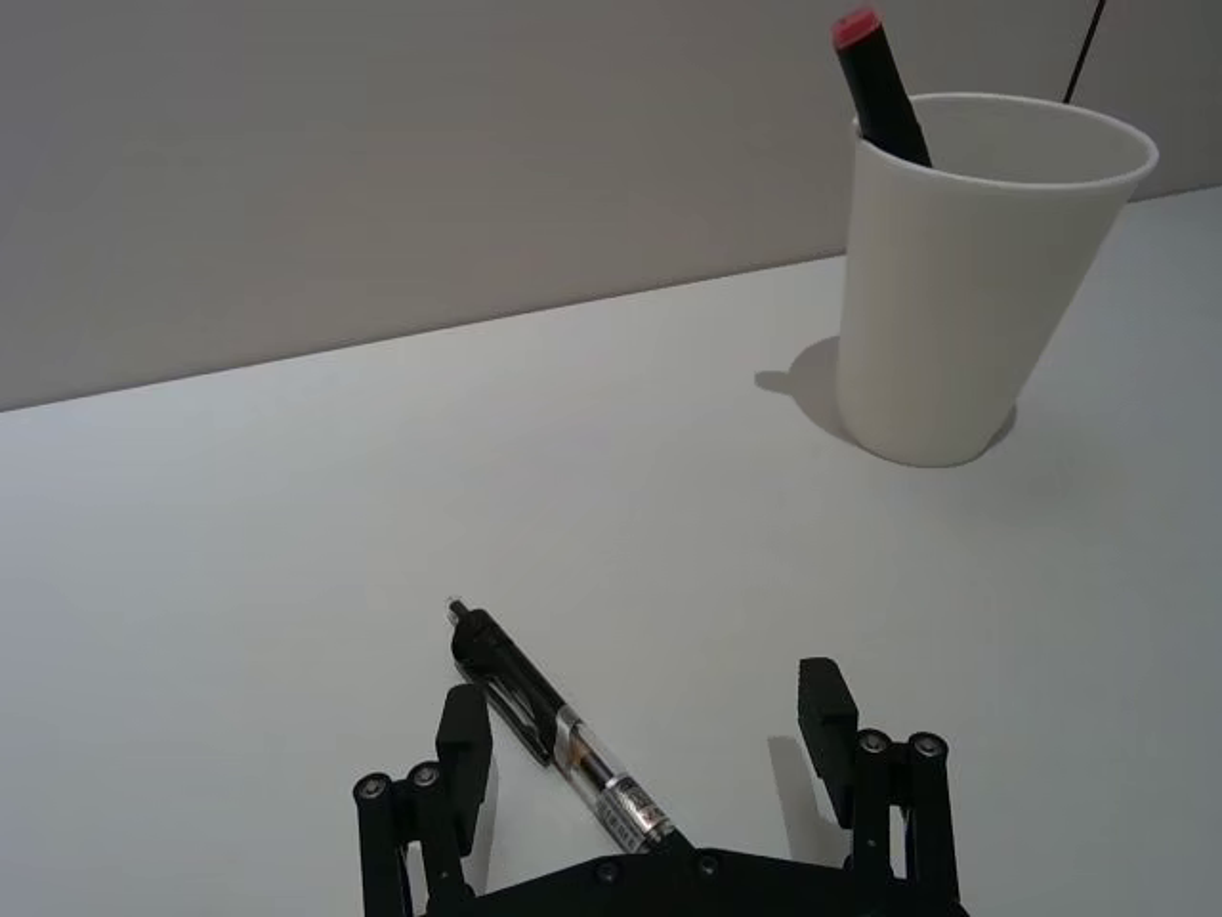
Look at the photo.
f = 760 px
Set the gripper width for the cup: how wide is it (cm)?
roughly 7.6 cm

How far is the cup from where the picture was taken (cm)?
Estimated at 22.8 cm.

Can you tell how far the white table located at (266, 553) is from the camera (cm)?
I'd say 25.9 cm.

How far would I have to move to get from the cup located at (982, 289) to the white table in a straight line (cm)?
Estimated: 24.9 cm.

